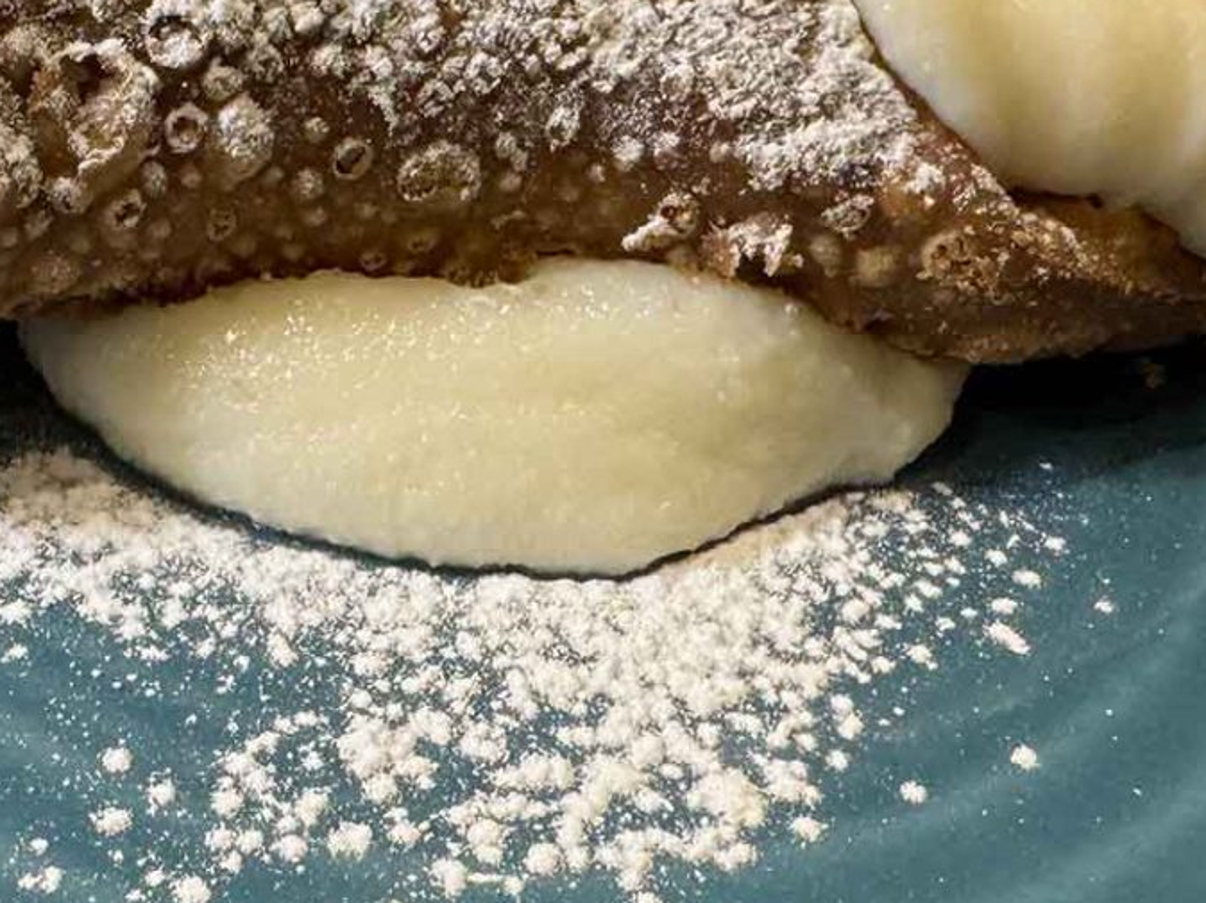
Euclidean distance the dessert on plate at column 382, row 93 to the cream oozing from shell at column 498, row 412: 2.5 cm
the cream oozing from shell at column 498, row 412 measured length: 6.5 cm
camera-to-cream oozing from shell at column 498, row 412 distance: 20.8 cm
